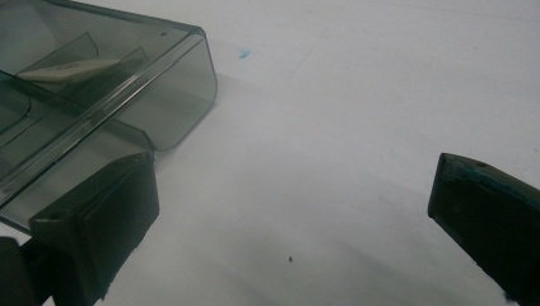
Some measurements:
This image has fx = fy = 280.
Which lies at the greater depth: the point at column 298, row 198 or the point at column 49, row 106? The point at column 49, row 106
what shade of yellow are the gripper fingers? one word Black
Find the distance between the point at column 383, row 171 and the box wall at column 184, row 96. 114 millimetres
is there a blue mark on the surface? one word Yes
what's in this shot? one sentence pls Two black gripper fingers over a white surface, with a clear grey-tinted plastic container holding a pale item at the upper left.
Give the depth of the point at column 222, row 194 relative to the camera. 140 millimetres
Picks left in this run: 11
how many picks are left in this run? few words 11 picks left
